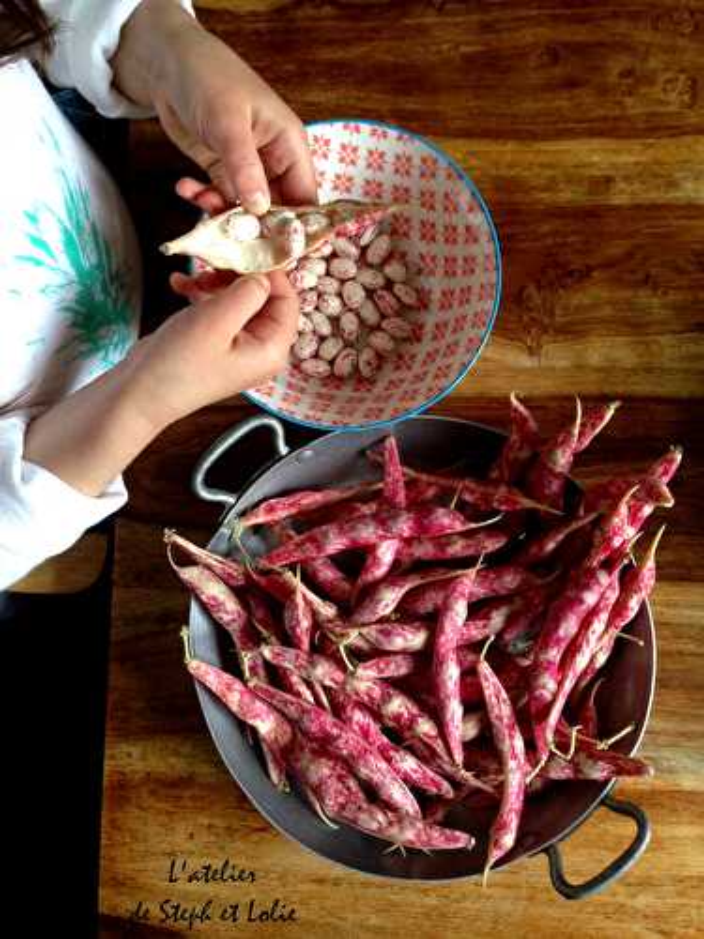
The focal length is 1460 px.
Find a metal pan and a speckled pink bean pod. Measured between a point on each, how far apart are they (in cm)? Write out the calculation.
Metal pan: pixel (348, 842), depth ≈ 89.0 cm
Speckled pink bean pod: pixel (507, 763), depth ≈ 85.9 cm
Gap across the image ≈ 10.9 cm
Depth gap = 89.0 - 85.9 = 3.1 cm
Distance = sqrt(gap across the image^2 + depth gap^2) = sqrt(10.9^2 + 3.1^2) = 11.3 cm
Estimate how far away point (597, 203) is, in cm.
95.3
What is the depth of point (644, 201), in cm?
95.2
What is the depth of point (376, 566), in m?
0.900
